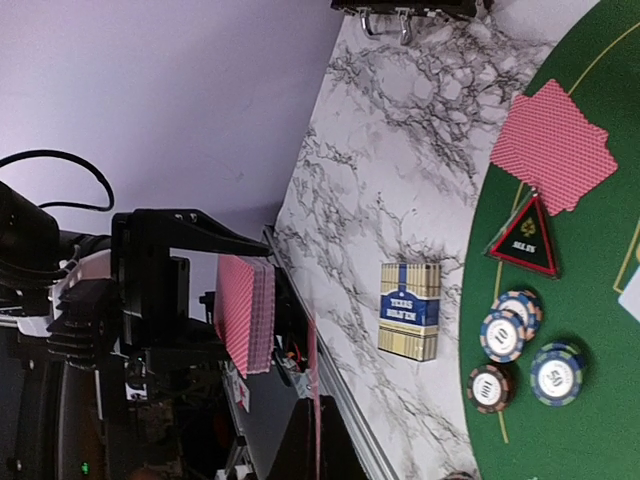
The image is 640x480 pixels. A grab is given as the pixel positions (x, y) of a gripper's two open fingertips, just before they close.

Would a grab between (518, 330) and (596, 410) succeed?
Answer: No

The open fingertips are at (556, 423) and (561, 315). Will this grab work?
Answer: Yes

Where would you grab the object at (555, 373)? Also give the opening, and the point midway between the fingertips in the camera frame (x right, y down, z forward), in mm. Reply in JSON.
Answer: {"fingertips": [[535, 412], [586, 324]], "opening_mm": 76, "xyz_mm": [172, 92, 182]}

